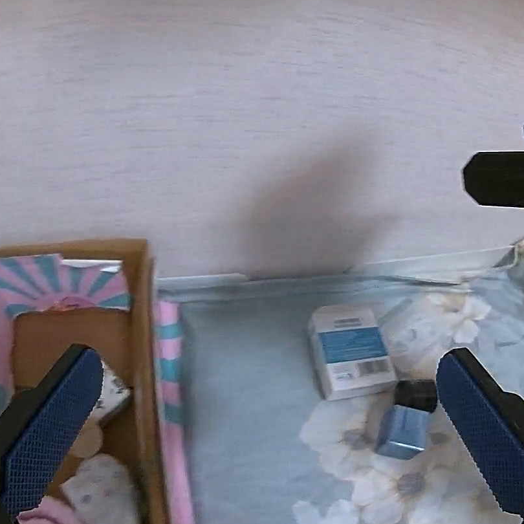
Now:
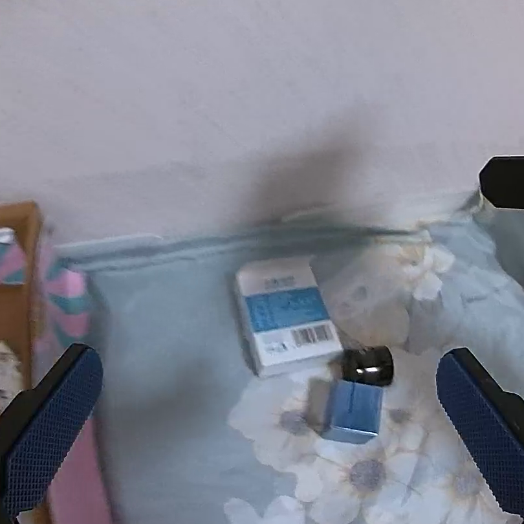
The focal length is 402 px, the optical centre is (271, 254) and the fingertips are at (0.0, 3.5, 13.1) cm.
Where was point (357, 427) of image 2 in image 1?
[403, 442]
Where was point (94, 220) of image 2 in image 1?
[195, 260]
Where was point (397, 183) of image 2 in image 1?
[445, 242]
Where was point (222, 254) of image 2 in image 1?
[299, 296]
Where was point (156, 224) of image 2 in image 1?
[243, 267]
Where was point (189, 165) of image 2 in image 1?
[274, 217]
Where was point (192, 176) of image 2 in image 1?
[276, 227]
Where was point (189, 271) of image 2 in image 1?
[270, 308]
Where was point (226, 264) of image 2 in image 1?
[302, 304]
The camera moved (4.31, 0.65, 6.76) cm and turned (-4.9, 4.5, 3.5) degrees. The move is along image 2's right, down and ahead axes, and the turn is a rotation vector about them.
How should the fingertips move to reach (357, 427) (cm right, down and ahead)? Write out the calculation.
In image 1: (403, 442)
Lens distortion: too large to triangulate
Estimated depth ≈ 29.1 cm
Right of the camera ≈ 6.8 cm
Down from the camera ≈ 13.6 cm
Offset = (right, down, depth) - fingertips = (6.8, 13.6, 29.1) - (0.0, 3.5, 13.1) = (6.8, 10.1, 16.0) cm
Between the fingers? no
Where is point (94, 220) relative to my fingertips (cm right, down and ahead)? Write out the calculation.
In image 1: (195, 260)
Lens distortion: too large to triangulate
Estimated depth ≈ 30.6 cm
Right of the camera ≈ -14.5 cm
Down from the camera ≈ -2.8 cm
Offset = (right, down, depth) - fingertips = (-14.5, -2.8, 30.6) - (0.0, 3.5, 13.1) = (-14.5, -6.3, 17.5) cm
Between the fingers? no
